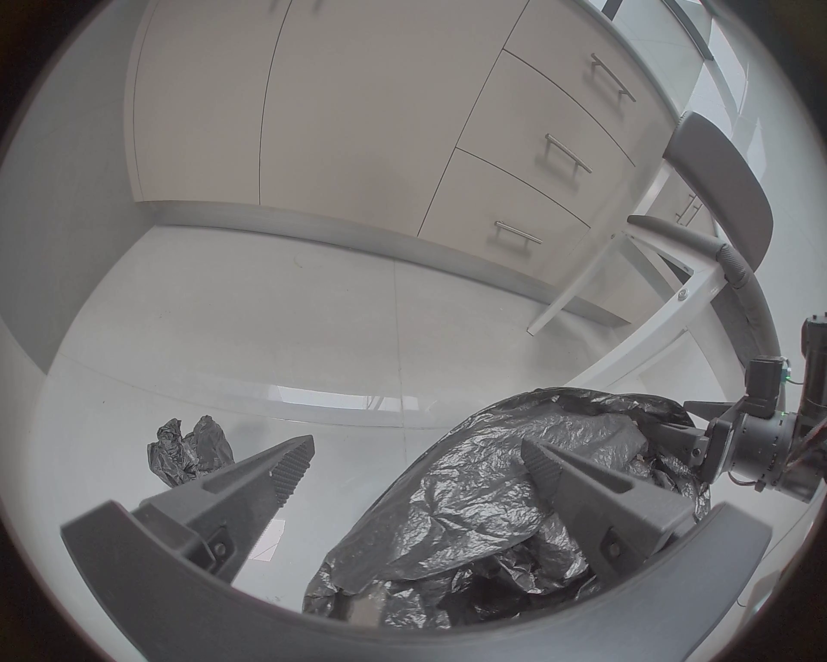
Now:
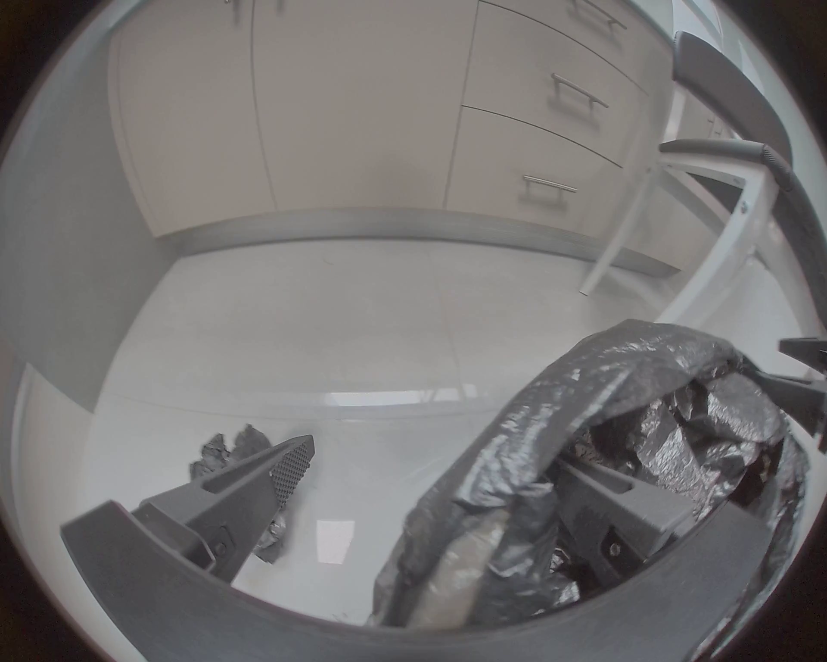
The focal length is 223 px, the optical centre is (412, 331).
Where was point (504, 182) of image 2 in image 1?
[477, 222]
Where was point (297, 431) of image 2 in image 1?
[247, 425]
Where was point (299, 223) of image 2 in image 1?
[278, 219]
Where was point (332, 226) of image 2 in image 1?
[309, 229]
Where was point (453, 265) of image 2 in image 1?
[415, 289]
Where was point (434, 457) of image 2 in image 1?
[368, 464]
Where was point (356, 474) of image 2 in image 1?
hidden
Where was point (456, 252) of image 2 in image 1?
[420, 277]
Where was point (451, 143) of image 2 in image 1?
[436, 178]
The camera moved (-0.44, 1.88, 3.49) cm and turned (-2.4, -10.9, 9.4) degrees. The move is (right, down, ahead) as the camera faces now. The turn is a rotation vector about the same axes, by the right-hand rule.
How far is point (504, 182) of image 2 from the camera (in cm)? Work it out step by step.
Same point in image 1: (477, 222)
Lens distortion: too large to triangulate
Depth: about 41.6 cm
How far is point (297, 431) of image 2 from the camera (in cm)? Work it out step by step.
Same point in image 1: (247, 425)
Lens distortion: too large to triangulate
Depth: about 27.0 cm
